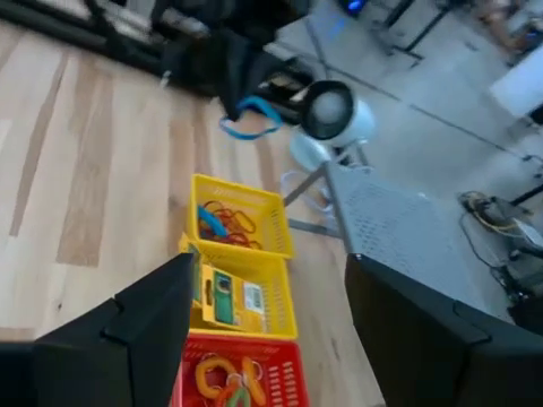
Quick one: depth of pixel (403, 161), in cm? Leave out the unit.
326.4
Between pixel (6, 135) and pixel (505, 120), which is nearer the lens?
pixel (6, 135)
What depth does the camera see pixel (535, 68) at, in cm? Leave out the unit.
522.4
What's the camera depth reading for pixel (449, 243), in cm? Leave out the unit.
58.6
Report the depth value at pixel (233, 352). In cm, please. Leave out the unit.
42.0
